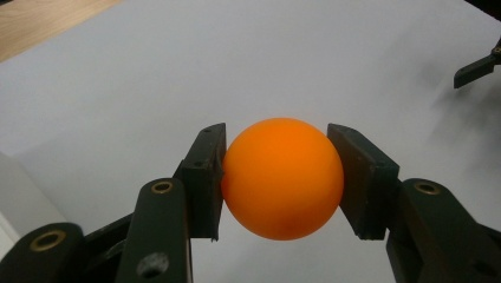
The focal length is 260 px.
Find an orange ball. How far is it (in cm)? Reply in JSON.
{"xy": [282, 183], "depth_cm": 8.0}
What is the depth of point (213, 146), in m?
0.088
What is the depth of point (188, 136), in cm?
25.1
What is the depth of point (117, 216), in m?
0.214
